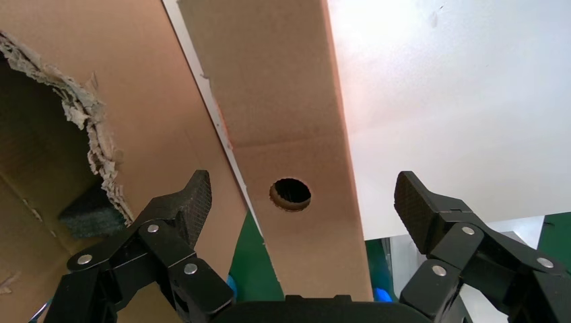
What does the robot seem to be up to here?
It seems to be reaching toward a strip of cardboard with its gripper open, perhaps to grasp it.
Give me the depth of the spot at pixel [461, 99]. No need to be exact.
0.36 m
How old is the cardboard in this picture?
The photo doesn't show how old the cardboard is.
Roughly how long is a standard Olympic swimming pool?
50 metres
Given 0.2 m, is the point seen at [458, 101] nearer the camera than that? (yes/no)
no
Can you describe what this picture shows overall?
A black two-fingered gripper reaches in from the bottom of the view, over brown cardboard and a smooth white surface. A strip of cardboard with a round hole runs down the middle, and a torn cardboard edge is at the left. Patches of green show underneath, with small bits of blue.
